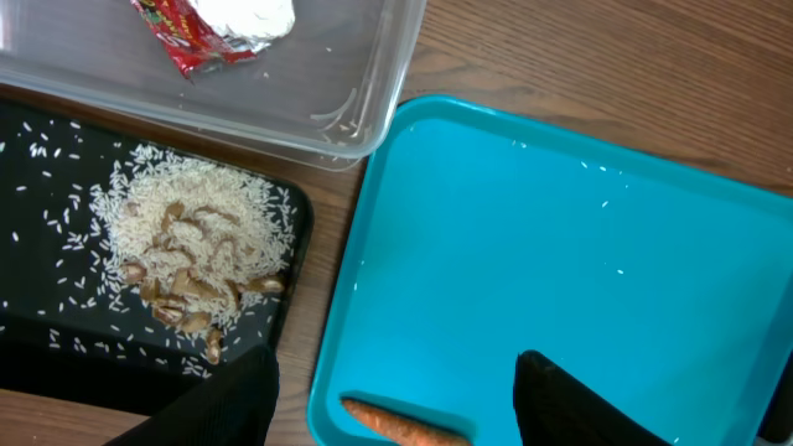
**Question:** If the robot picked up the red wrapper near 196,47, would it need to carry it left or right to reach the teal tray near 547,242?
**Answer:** right

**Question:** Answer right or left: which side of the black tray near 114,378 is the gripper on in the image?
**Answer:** right

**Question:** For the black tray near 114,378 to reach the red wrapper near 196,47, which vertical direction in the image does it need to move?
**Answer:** up

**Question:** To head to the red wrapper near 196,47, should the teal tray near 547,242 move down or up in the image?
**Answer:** up

